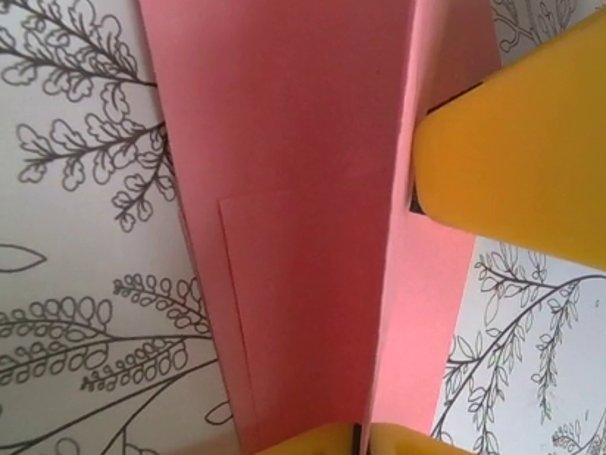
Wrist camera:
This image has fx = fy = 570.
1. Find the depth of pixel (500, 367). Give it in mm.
About 135 mm from the camera.
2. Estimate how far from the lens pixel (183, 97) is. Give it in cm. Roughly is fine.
The depth is 9 cm.
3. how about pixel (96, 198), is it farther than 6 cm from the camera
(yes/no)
yes
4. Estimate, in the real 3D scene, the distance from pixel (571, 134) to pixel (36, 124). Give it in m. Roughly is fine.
0.07 m
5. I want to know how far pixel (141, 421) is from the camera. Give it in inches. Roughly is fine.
Its depth is about 3 in.
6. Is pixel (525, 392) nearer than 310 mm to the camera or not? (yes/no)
yes
